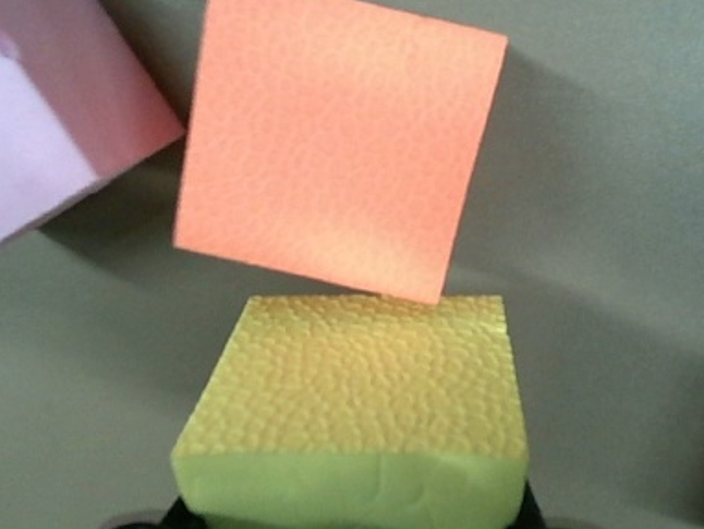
5.6 inches of clearance, enough for the orange cube at (341,107)? (Y/N)
=> Y
what is distance of the orange cube at (341,107) to the camera
Roughly is fine.
=> 6 inches
